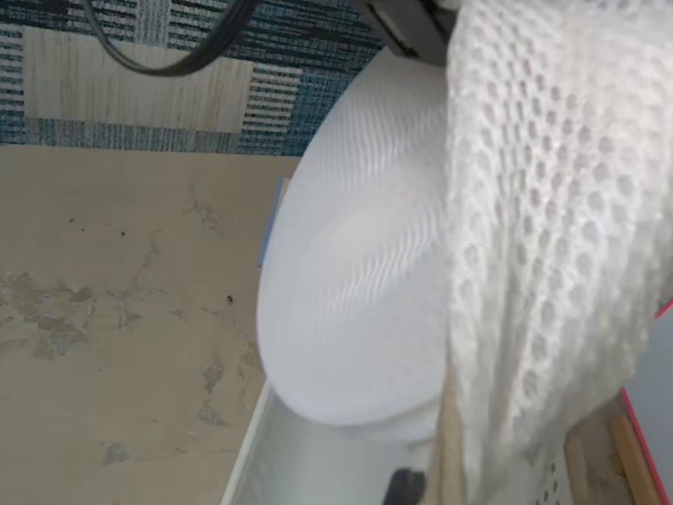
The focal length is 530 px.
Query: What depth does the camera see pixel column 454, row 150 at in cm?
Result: 9.6 centimeters
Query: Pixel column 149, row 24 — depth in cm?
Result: 67.7 centimeters
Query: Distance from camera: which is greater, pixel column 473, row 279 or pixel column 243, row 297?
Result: pixel column 243, row 297
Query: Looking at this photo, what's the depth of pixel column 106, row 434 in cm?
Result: 45.7 centimeters
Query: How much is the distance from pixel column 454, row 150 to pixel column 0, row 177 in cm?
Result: 64.7 centimeters
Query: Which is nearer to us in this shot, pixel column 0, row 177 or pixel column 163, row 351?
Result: pixel column 163, row 351
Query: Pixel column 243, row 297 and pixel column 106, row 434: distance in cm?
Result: 17.3 centimeters
